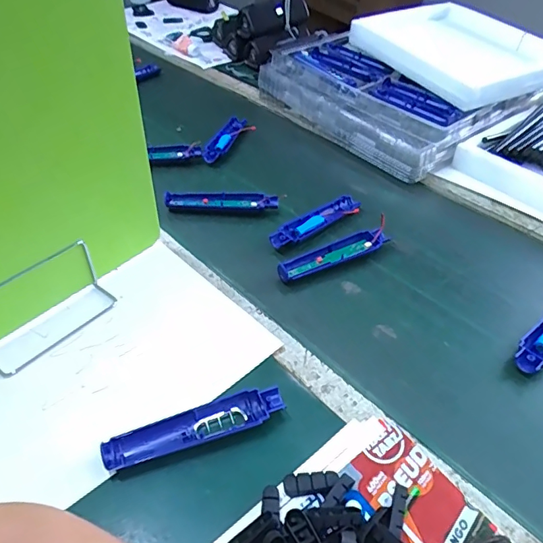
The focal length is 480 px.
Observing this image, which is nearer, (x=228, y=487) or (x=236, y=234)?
(x=228, y=487)

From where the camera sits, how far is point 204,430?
46.6 centimetres

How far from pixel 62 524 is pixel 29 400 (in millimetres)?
226

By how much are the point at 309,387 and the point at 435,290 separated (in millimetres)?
244

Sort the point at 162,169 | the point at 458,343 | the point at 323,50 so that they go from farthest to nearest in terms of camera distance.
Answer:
1. the point at 323,50
2. the point at 162,169
3. the point at 458,343

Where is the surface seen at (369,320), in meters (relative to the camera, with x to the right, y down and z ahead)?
(0.122, 0.061, 0.592)

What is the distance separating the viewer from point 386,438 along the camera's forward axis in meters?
0.445

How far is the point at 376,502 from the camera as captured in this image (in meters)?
0.409

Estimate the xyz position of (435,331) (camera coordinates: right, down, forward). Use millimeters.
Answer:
(198, 72, 575)

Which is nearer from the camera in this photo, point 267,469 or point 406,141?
point 267,469

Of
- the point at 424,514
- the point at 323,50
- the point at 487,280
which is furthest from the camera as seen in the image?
the point at 323,50

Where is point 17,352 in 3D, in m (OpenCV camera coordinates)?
(-0.282, 0.090, 0.528)

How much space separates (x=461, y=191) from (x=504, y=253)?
0.146m

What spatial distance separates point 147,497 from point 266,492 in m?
0.107

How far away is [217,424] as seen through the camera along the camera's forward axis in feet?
1.546

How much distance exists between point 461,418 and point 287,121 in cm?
69.8

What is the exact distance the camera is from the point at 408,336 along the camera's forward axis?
0.571m

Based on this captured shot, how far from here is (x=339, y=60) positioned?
1.033 m

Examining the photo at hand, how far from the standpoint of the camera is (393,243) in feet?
2.266

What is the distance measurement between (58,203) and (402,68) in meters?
0.762

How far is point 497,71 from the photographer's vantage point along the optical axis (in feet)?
3.938

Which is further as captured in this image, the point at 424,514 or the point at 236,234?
the point at 236,234

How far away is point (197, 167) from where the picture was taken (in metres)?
0.844
